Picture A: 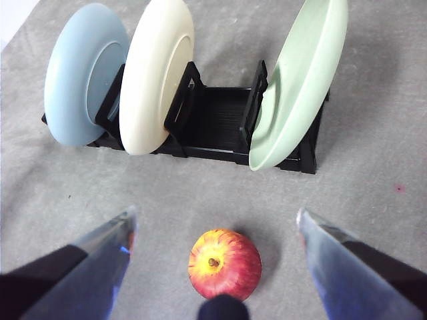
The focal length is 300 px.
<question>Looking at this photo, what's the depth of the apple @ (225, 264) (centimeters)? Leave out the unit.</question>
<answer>27.9</answer>
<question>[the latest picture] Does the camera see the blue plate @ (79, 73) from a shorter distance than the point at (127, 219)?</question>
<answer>no</answer>
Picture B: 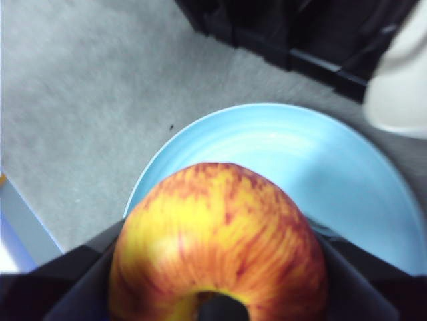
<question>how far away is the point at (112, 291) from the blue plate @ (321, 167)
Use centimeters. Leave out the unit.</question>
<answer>16.3</answer>
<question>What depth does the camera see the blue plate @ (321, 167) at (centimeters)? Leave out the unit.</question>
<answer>20.9</answer>
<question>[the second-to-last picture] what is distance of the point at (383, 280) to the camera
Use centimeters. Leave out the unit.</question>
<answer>7.9</answer>
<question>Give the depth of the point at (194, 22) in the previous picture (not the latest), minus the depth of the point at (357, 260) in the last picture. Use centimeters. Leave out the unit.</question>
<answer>47.1</answer>
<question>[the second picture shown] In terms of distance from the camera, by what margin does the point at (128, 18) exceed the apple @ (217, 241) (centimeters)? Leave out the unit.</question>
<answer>24.7</answer>
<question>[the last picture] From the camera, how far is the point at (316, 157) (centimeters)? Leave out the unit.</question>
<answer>21.1</answer>
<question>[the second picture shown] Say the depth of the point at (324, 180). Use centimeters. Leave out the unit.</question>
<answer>20.8</answer>
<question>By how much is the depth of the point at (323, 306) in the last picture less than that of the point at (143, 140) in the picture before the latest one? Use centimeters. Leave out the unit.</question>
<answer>24.8</answer>
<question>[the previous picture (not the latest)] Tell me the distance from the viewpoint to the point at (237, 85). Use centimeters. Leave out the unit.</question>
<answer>45.6</answer>
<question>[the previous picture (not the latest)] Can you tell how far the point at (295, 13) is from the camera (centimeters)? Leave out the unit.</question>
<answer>48.1</answer>
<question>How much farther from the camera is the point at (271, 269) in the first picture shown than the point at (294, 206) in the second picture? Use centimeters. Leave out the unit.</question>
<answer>23.2</answer>
